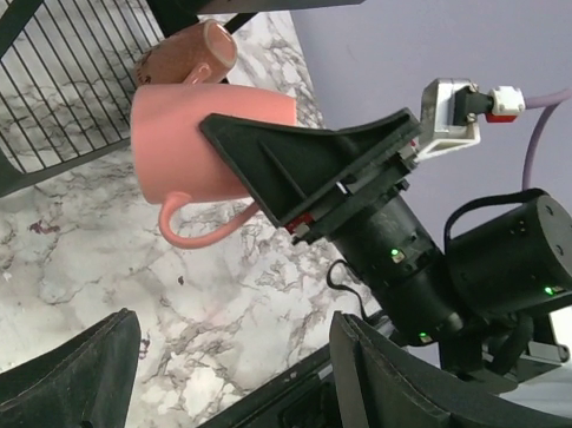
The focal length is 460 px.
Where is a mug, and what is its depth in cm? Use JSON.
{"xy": [199, 53], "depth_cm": 41.5}
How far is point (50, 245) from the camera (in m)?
0.371
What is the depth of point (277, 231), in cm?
63.4
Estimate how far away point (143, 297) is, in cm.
43.0
